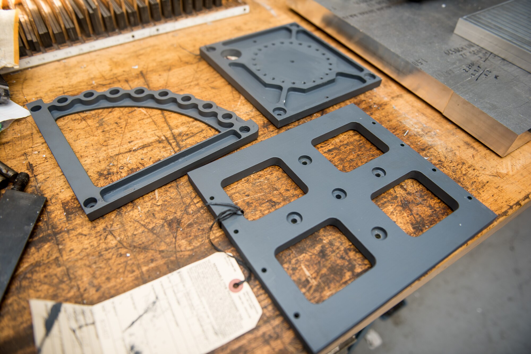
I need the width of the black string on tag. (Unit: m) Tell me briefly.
The black string on tag: about 0.044 m.
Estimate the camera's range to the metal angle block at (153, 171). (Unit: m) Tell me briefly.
Around 0.507 m.
